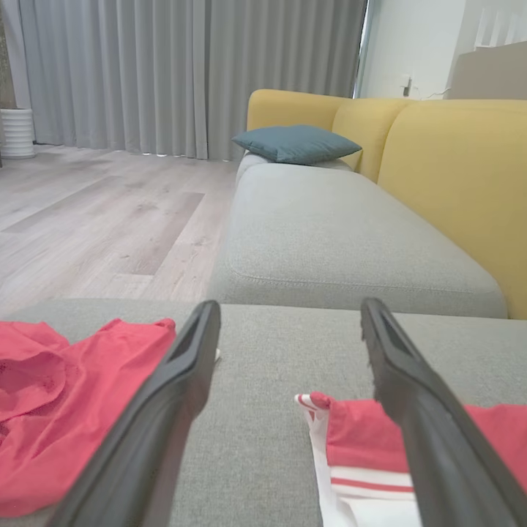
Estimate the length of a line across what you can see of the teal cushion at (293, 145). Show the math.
Real size ≈ 60.3 cm
Opposite edges: (238, 145), (359, 145)
Size in the image = 359 - 238 = 121 px
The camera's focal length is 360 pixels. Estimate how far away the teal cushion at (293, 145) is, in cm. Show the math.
Distance from the camera = focal length × real size / size in the image = 360 × 60.3 / 121 = 179.4 cm
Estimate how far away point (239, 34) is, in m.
3.159
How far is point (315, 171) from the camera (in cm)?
140.8
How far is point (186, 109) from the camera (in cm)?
337.5
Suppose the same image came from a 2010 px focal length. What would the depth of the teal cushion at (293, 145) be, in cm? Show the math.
Distance from the camera = focal length × real size / size in the image = 2010 × 60.3 / 121 = 1001.7 cm
